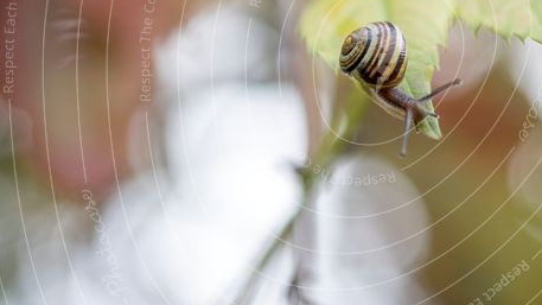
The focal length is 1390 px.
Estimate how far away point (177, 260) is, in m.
0.37
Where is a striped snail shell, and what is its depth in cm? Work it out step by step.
Position in the image: (375, 55)
Opposite edges: (342, 49), (407, 61)
Size in pixels = √((407 − 342)² + (61 − 49)²) = 66 px
True size ≈ 1.5 cm
Depth = focal length × true size ÷ size in pixels = 1390 × 1.5 ÷ 66 = 31.6 cm
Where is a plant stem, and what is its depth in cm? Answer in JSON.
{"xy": [299, 242], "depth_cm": 36.9}
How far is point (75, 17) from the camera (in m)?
0.36
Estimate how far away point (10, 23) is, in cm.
36.6
